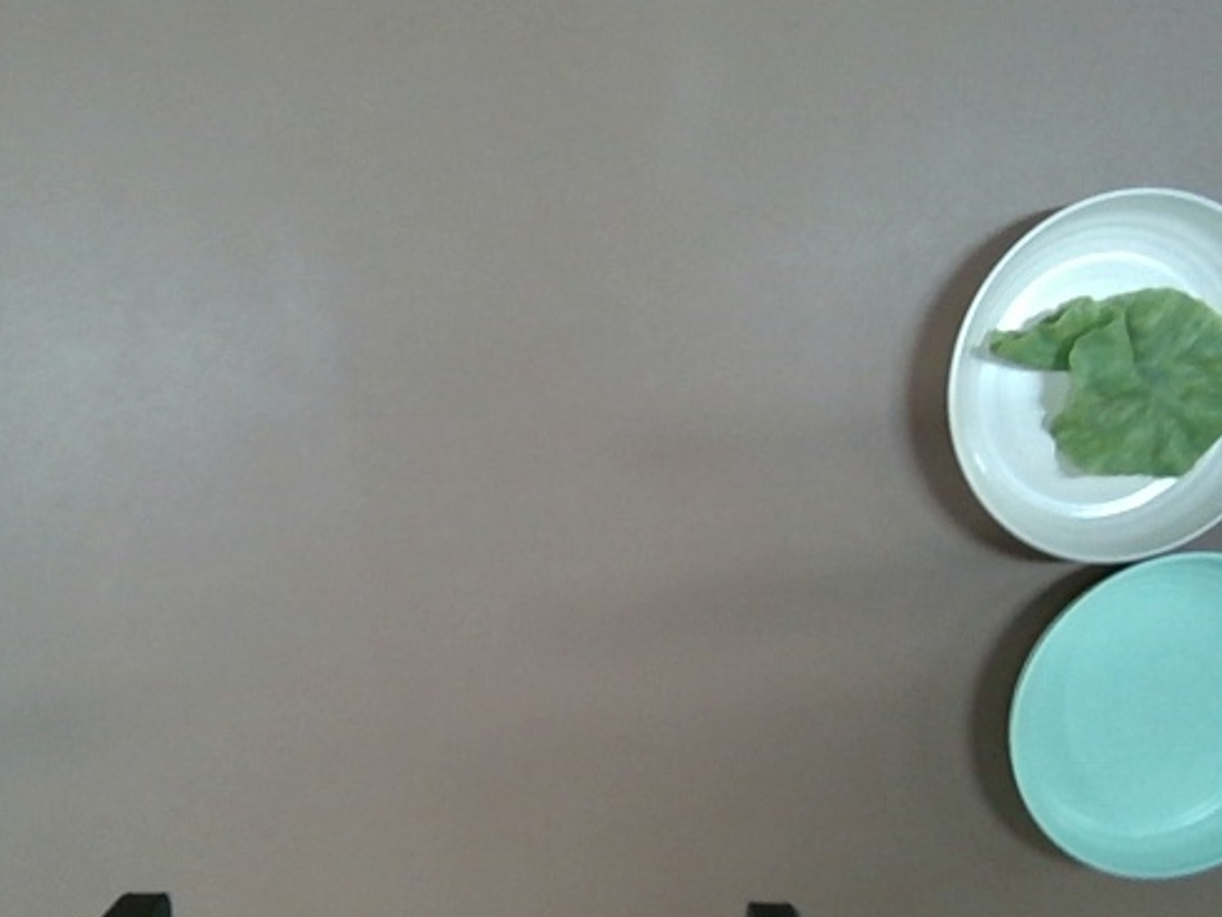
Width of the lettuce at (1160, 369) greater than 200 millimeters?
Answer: no
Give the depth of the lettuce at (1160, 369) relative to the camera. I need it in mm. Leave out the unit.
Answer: 533
